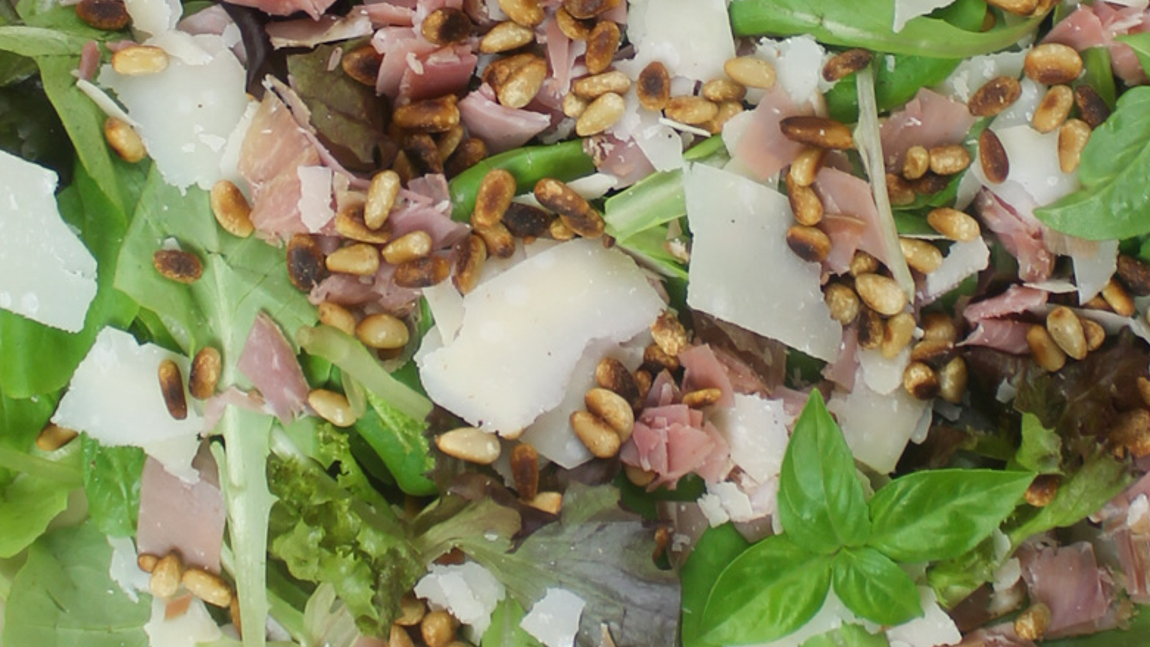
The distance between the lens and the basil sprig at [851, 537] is 387 mm.
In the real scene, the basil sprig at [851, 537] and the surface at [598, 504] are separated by 48 mm, point to point.
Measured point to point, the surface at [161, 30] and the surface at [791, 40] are 116 mm apart.
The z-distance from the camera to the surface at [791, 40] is 395 mm.
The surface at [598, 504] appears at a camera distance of 399 mm.
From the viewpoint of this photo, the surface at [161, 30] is 394 mm away.
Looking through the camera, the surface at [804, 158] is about 394 mm away.
